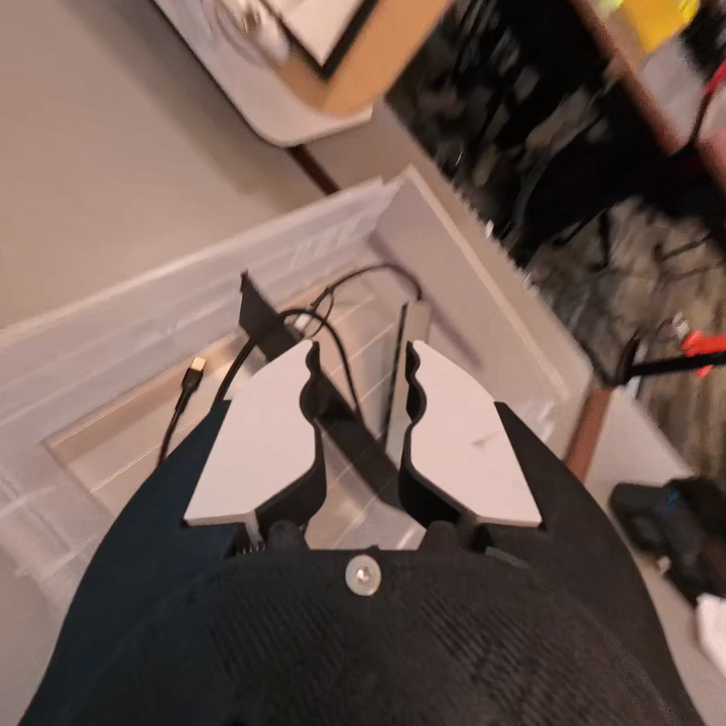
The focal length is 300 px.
Along the camera's viewing axis, point column 135, row 18 is 26 centimetres out.
Along the camera's viewing axis, point column 718, row 716 is 37 centimetres out.
Along the camera's viewing axis, point column 643, row 500 is 34 centimetres out.
